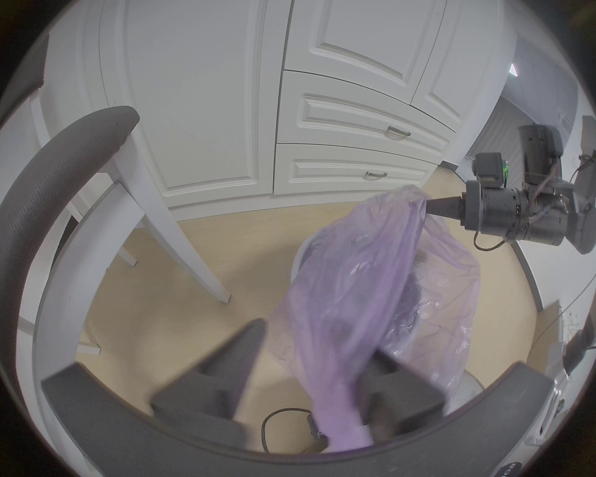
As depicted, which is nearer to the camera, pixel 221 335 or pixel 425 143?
pixel 221 335

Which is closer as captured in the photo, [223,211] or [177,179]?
[177,179]

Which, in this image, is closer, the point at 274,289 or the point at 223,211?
the point at 274,289

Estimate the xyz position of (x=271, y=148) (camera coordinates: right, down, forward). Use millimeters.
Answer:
(-71, -245, 400)

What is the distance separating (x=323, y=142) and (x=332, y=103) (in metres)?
0.11

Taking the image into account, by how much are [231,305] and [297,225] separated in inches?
13.56

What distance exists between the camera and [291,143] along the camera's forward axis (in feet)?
1.31

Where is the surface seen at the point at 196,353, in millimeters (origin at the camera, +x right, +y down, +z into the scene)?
(-252, 285, 307)

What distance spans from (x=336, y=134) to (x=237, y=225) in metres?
0.43

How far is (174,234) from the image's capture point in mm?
161

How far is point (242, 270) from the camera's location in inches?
18.04

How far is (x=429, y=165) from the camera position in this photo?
589 millimetres

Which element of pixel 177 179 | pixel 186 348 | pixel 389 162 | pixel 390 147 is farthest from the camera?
pixel 389 162

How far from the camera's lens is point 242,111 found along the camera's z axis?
0.973 feet

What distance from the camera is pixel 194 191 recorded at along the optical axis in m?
0.43

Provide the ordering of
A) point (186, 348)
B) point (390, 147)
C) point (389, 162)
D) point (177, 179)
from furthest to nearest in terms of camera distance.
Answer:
point (389, 162) > point (390, 147) > point (177, 179) > point (186, 348)

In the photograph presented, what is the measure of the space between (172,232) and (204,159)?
0.31 meters

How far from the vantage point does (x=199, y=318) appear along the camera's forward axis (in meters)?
0.36

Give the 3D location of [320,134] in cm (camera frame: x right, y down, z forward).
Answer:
(6.4, -28.9, 39.6)

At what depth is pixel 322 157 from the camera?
0.46m

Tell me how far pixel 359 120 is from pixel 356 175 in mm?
212

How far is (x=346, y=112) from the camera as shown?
0.35 m

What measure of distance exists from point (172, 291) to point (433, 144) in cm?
108.8
